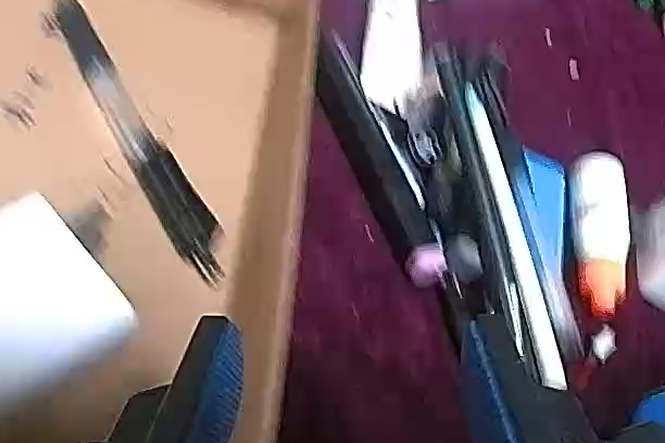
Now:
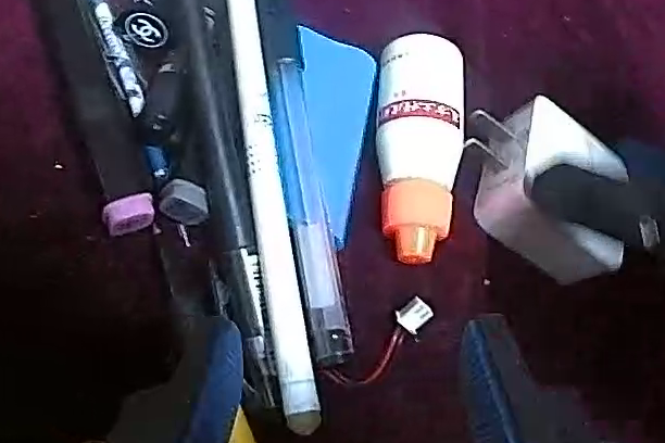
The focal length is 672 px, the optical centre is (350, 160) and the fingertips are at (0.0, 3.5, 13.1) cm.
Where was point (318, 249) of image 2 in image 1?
[556, 295]
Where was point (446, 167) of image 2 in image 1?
[620, 249]
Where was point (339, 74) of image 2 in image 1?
[549, 180]
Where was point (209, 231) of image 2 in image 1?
[483, 281]
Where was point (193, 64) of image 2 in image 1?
[469, 166]
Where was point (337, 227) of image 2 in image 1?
[558, 283]
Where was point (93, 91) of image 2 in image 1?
[395, 185]
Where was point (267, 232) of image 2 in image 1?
[525, 282]
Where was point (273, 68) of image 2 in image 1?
[511, 172]
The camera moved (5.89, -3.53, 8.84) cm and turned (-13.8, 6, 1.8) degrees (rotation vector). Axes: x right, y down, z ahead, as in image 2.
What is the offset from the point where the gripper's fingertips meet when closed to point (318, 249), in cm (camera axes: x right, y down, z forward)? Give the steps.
In image 1: (556, 295)
Lens distortion: too large to triangulate
Depth ≈ 16.3 cm
Right of the camera = (x − centre x) × depth / focal length = (318 − 350) × 16.3 / 672 = -0.8 cm
Down from the camera = (y − centre y) × depth / focal length = (249 − 160) × 16.3 / 672 = 2.2 cm
From the fingertips = (right, down, depth) − fingertips = (-0.8, 2.2, 16.3) − (0.0, 3.5, 13.1) = (-0.8, -1.3, 3.2) cm
Between the fingers? no
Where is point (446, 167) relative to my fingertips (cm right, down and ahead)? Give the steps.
In image 1: (620, 249)
Lens distortion: too large to triangulate
Depth ≈ 19.8 cm
Right of the camera = (x − centre x) × depth / focal length = (446 − 350) × 19.8 / 672 = 2.8 cm
Down from the camera = (y − centre y) × depth / focal length = (167 − 160) × 19.8 / 672 = 0.2 cm
From the fingertips = (right, down, depth) − fingertips = (2.8, 0.2, 19.8) − (0.0, 3.5, 13.1) = (2.8, -3.3, 6.7) cm
Between the fingers? no
